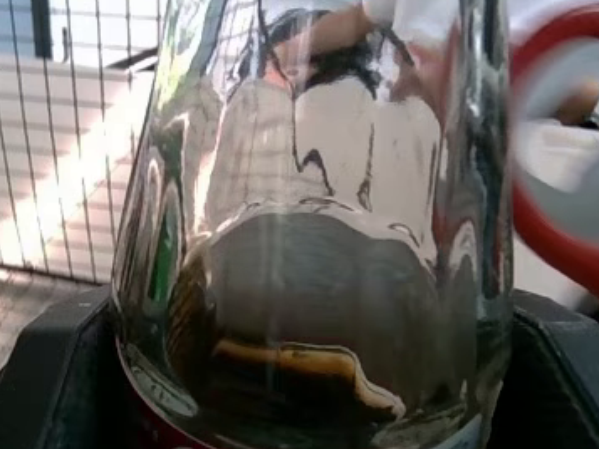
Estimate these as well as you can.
How far away from the viewer does the spot at (101,349) sit? Use centimeters.
About 7.5 centimeters

Estimate the true distance between the spot at (41,201) and the spot at (574,113). Use centimeters.
About 33.2 centimeters

From the spot at (46,354), how far is the spot at (588,151)? Use centimeters.
About 10.0 centimeters

i need the depth for the spot at (427,411)
Use centimeters.
About 6.9 centimeters

